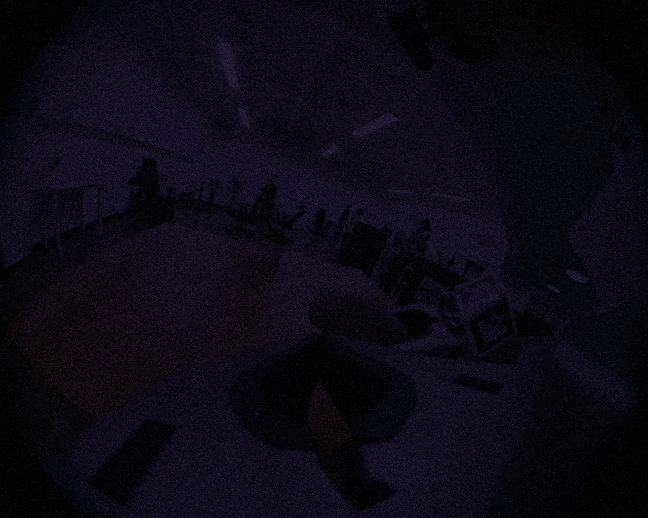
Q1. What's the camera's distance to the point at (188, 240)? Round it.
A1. Around 0.5 meters.

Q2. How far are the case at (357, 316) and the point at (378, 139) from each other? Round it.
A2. Around 5.0 meters.

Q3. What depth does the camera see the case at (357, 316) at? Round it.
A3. Around 0.2 meters.

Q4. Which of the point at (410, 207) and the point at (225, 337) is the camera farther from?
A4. The point at (410, 207).

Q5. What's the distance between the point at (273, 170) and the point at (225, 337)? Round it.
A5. Around 5.9 meters.

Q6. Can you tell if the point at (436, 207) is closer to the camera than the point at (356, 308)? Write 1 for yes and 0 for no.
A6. 0

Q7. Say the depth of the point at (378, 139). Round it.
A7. Around 3.4 meters.

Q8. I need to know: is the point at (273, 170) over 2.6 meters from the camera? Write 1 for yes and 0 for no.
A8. 1

